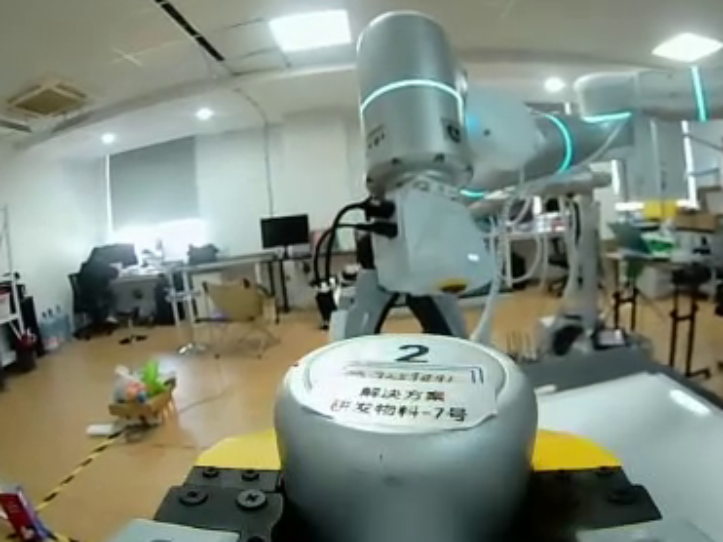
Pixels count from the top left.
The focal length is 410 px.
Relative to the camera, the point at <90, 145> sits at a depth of 4.27 m.
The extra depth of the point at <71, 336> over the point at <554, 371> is 3.63 m.
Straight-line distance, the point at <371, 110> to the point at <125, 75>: 3.76 m.
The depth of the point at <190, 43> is 2.73 m.
